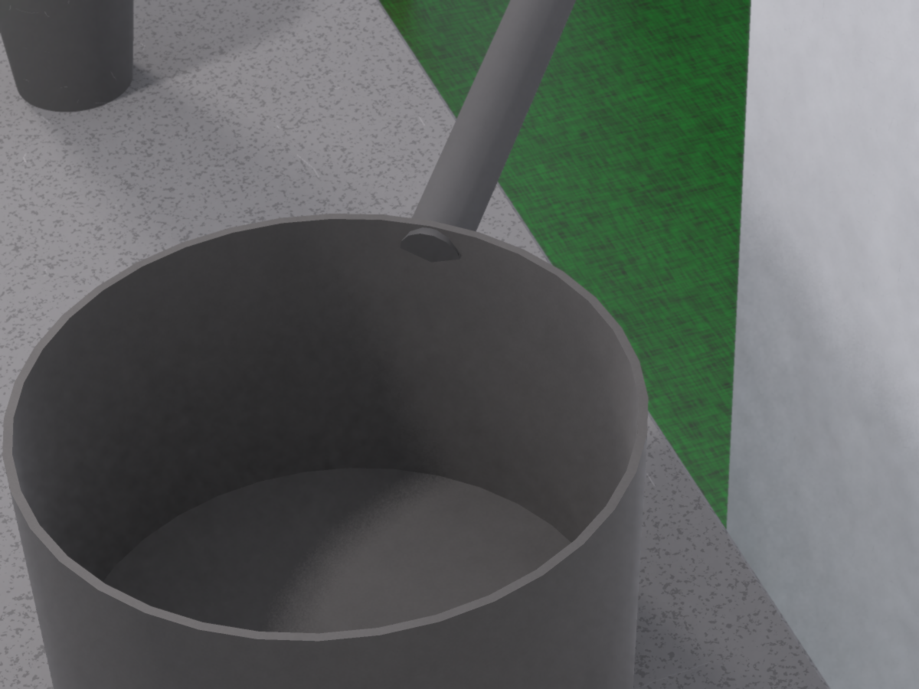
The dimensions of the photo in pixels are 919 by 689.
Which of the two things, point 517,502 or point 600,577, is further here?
point 517,502

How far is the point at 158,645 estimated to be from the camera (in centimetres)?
78.8

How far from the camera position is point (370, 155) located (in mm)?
1145

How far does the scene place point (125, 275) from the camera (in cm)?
90.0

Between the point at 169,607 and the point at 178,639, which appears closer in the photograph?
the point at 178,639

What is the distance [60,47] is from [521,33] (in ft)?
0.852

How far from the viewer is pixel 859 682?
165.9cm

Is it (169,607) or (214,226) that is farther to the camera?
(214,226)

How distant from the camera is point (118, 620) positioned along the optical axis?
791 millimetres

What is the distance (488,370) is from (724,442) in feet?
4.241

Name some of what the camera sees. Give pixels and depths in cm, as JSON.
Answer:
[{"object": "pot", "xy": [341, 448], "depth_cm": 98.4}]

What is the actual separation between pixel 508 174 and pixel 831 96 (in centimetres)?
103.8

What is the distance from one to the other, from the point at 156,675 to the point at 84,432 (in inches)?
5.40

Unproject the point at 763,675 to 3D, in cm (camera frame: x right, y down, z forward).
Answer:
(10.1, 11.1, 91.1)

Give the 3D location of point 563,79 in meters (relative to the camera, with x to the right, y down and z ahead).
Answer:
(0.100, -0.255, 2.624)

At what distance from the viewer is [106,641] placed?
0.803 metres

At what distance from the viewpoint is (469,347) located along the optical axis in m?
0.942

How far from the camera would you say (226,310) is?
934mm
